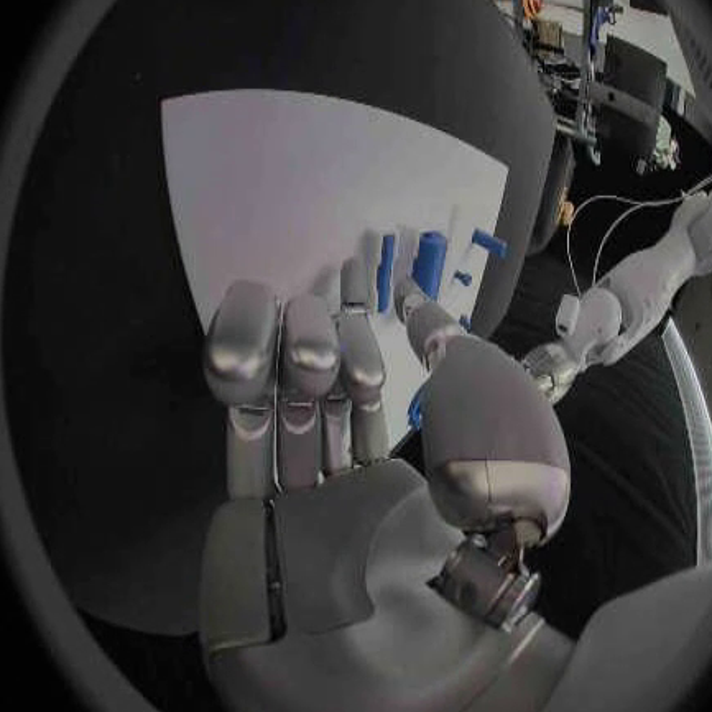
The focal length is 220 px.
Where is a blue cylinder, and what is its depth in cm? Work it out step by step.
Position in the image: (426, 270)
Opposite edges: (414, 261), (443, 266)
Apparent size = sqrt((443 - 414)^2 + (266 - 261)^2) = 29 px
Actual size ≈ 2.3 cm
Depth = focal length * actual size / apparent size = 220 * 2.3 / 29 = 17.4 cm
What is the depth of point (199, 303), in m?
0.084
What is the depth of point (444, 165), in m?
0.165
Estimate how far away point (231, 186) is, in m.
0.075
